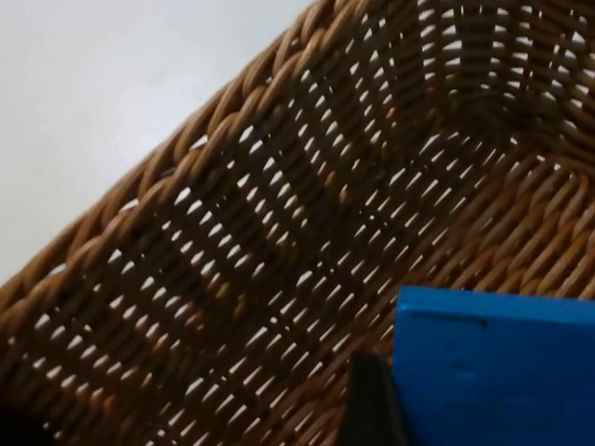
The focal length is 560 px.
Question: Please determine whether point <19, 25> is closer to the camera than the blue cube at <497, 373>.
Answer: no

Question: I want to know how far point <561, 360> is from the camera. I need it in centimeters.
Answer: 11.1 cm

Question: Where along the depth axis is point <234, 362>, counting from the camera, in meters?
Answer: 0.253 m

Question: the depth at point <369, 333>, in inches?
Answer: 10.5 in

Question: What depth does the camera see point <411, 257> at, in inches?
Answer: 11.0 in

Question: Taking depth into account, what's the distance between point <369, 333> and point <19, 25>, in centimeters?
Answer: 37.6 cm

